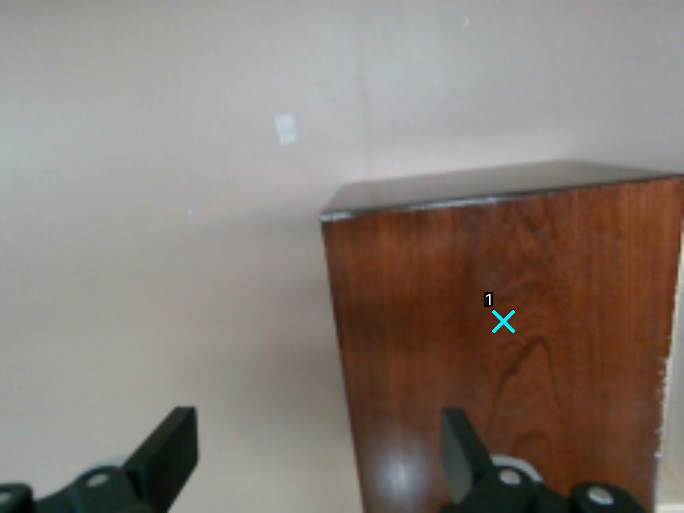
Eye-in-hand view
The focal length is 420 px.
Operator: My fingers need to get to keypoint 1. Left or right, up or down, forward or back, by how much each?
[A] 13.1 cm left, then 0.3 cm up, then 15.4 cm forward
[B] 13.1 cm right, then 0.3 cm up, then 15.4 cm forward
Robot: [B]
